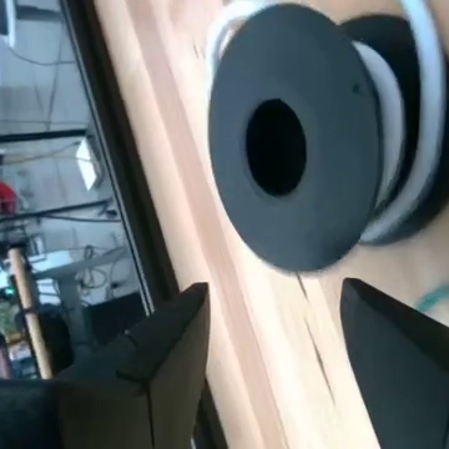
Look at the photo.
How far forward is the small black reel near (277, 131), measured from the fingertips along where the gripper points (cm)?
1.9

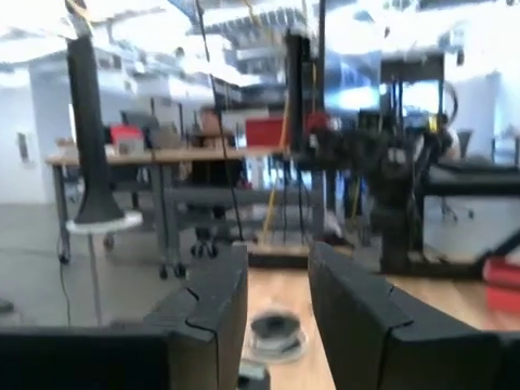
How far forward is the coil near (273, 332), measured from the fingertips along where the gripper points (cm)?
27.1

